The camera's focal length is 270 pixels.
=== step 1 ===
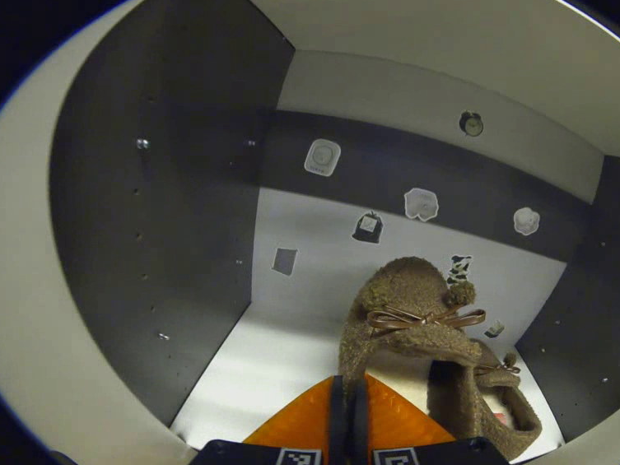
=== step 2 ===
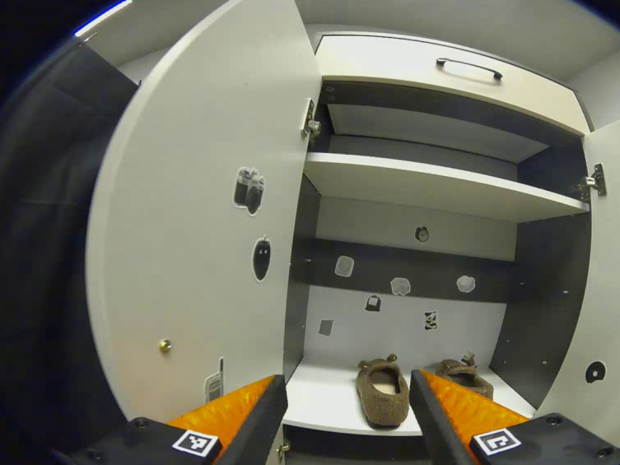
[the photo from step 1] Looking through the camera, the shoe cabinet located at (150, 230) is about 17.0 centimeters away.
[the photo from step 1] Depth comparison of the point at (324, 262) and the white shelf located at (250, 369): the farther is the point at (324, 262).
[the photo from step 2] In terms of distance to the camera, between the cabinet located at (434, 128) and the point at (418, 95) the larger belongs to the cabinet located at (434, 128).
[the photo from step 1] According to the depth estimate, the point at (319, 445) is 6.4 centimeters from the camera.
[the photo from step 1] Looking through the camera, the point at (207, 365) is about 29.3 centimeters away.
